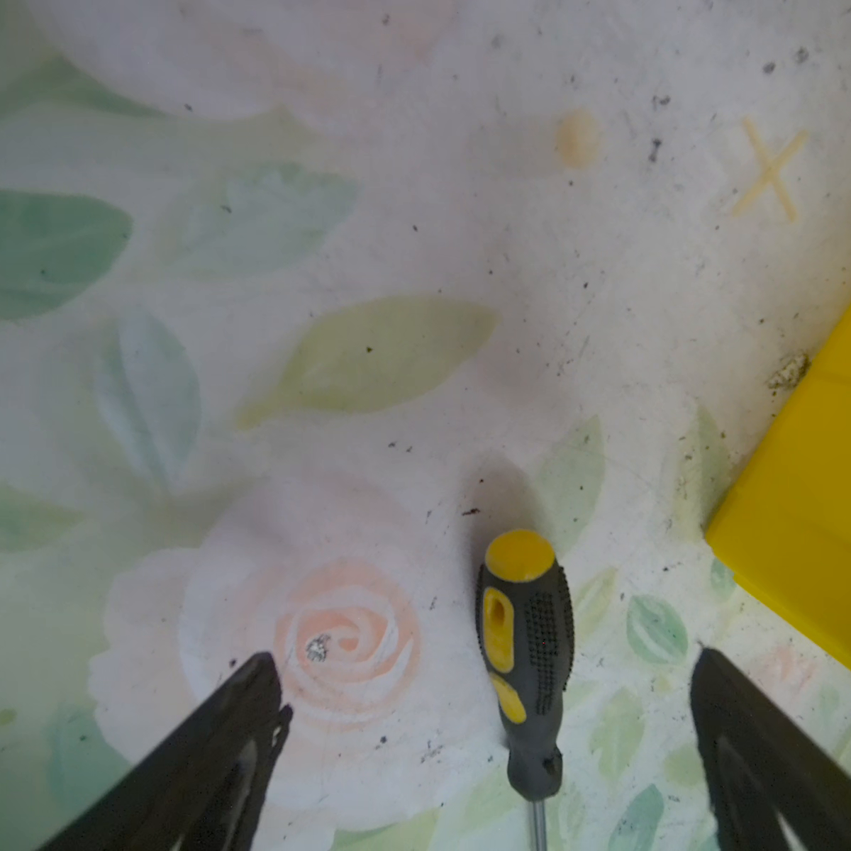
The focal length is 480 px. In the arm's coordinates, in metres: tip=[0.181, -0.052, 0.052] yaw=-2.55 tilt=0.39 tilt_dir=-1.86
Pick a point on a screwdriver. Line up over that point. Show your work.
Screwdriver: pixel (527, 640)
Spot straight below the gripper: (438, 567)
Gap right in the image ≈ 0.018 m
Gap up in the image ≈ -0.009 m
Image right, in the arm's axes = (cos(yaw), sin(yaw)) = (cos(-2.55), sin(-2.55)) = (-0.830, -0.558)
Image up, in the arm's axes = (-sin(yaw), cos(yaw)) = (0.558, -0.830)
Move = gap right × image right + gap up × image up = 0.018 × (-0.830, -0.558) + (-0.009) × (0.558, -0.830) = (-0.020, -0.003) m
Target = tip + move = (0.181, -0.052) + (-0.020, -0.003) = (0.161, -0.055) m
Length of the move = √((-0.020)² + (-0.003)²) = 0.02022 m
Already lined up (within 0.02 m)? 0.02022 ≥ 0.02, so no
